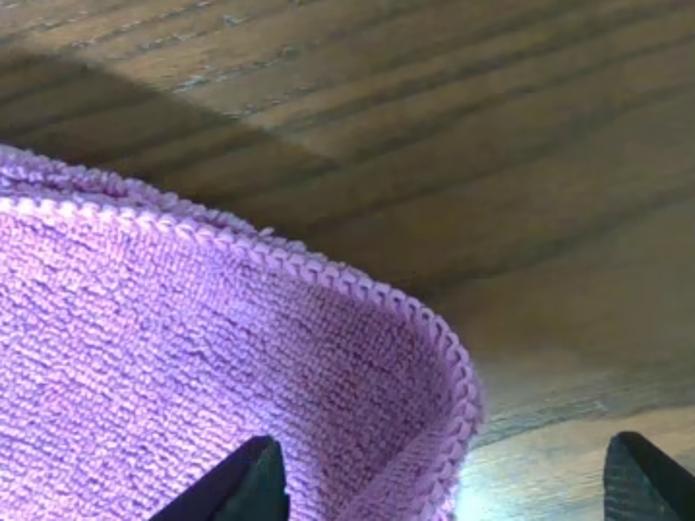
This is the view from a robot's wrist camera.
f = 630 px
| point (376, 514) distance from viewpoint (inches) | 3.7 |
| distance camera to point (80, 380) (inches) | 4.7 |
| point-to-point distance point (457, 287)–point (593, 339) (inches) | 1.1 |
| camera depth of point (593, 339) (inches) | 4.4 |
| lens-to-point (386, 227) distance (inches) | 4.5 |
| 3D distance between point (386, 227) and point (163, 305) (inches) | 1.6 |
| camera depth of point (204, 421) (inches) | 4.6 |
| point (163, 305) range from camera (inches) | 4.5 |
